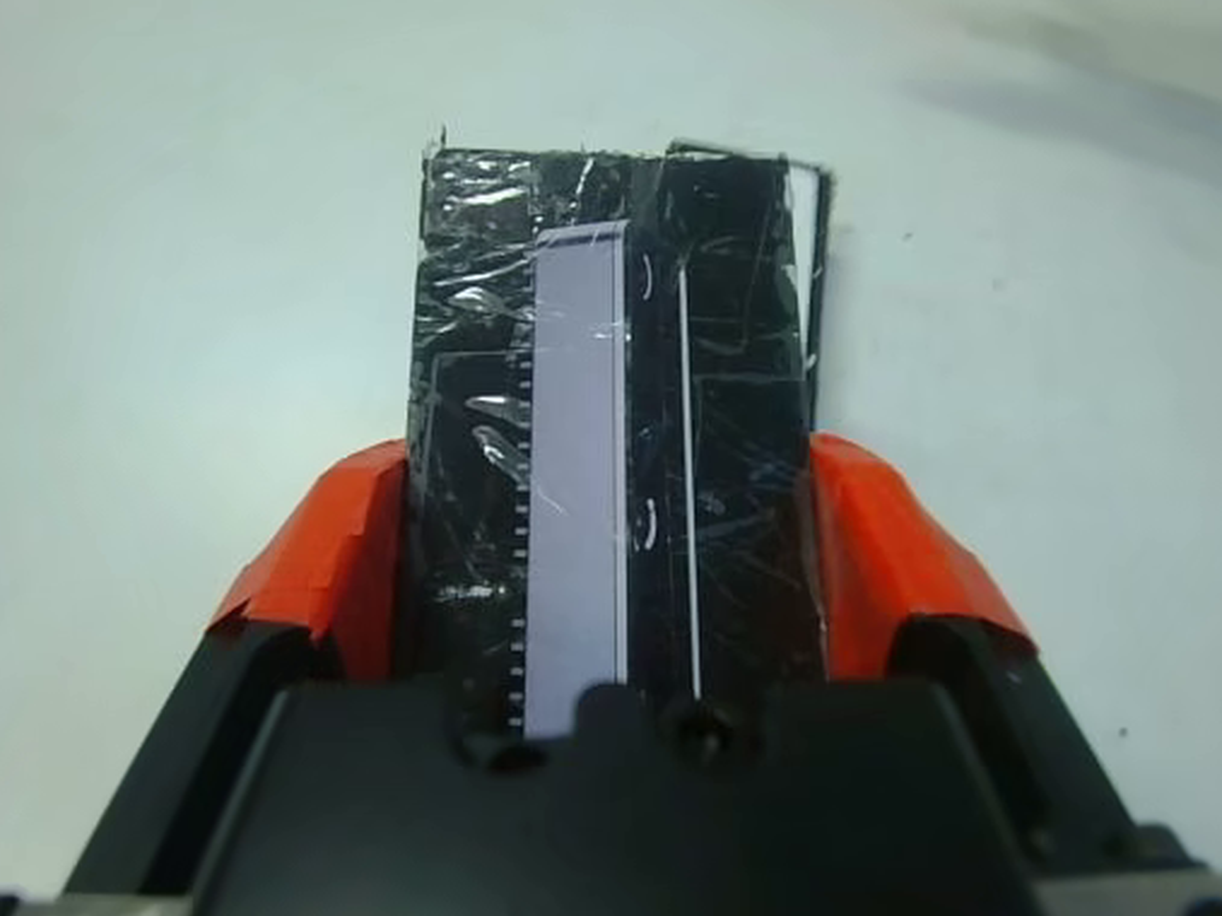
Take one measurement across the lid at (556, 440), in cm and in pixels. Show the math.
True span ≈ 6.1 cm
Edges: (411, 440), (807, 442)
Span in pixels = √((807 - 411)² + (442 - 440)²) = 396 px
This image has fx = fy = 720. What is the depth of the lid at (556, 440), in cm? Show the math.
Depth = focal length · true span / span in pixels = 720 · 6.1 / 396 = 11.1 cm
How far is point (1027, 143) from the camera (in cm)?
26.6
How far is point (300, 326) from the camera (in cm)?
20.6
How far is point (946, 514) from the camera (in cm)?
18.4
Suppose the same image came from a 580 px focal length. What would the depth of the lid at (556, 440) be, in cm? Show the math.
Depth = focal length · true span / span in pixels = 580 · 6.1 / 396 = 8.9 cm
